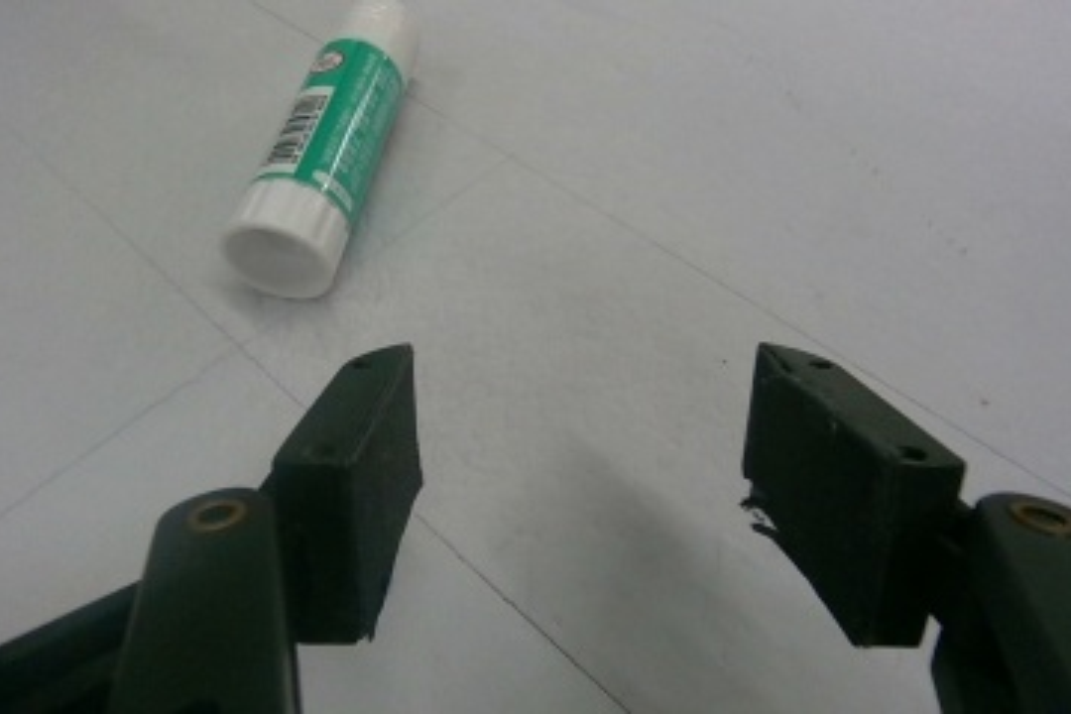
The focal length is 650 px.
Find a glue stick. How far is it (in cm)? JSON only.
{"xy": [304, 197], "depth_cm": 14.1}
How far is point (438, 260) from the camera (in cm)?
16.4
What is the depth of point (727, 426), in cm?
14.1
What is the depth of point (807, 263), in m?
0.170
